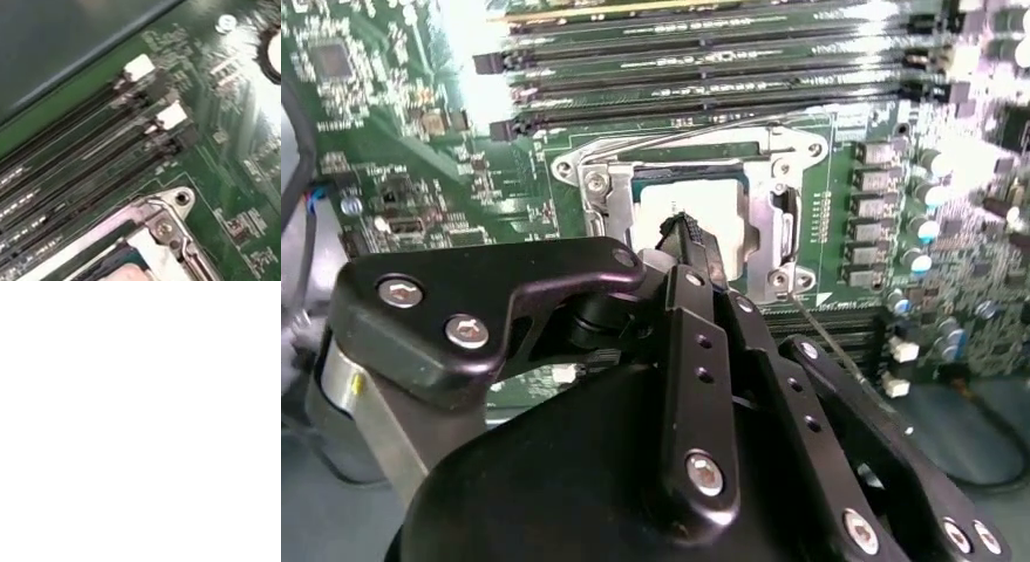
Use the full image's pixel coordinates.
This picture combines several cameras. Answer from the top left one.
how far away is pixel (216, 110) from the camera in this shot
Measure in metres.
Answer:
About 0.193 meters.
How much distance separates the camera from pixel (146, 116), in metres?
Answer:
About 0.184 meters.
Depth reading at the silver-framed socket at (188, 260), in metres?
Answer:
About 0.186 meters.
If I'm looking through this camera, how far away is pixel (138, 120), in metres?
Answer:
About 0.185 meters.
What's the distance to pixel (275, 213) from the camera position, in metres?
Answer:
About 0.194 meters.
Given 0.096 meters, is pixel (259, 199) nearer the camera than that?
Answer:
Nope.
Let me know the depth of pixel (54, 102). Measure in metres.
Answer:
About 0.187 meters.
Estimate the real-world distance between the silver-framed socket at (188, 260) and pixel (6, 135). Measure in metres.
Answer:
About 0.085 meters.
